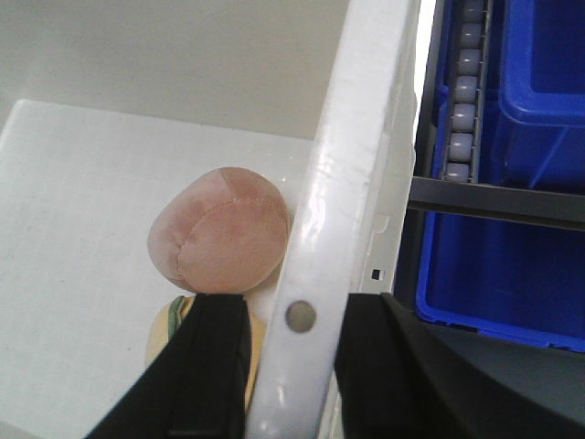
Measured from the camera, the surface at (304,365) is 87 mm away.
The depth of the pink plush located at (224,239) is 278 mm.
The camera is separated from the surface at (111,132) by 396 mm.
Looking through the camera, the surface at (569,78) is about 519 mm away.
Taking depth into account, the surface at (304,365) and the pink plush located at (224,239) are 196 mm apart.
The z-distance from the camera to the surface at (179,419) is 71 mm.
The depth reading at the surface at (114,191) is 378 mm.
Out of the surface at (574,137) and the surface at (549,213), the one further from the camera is the surface at (549,213).
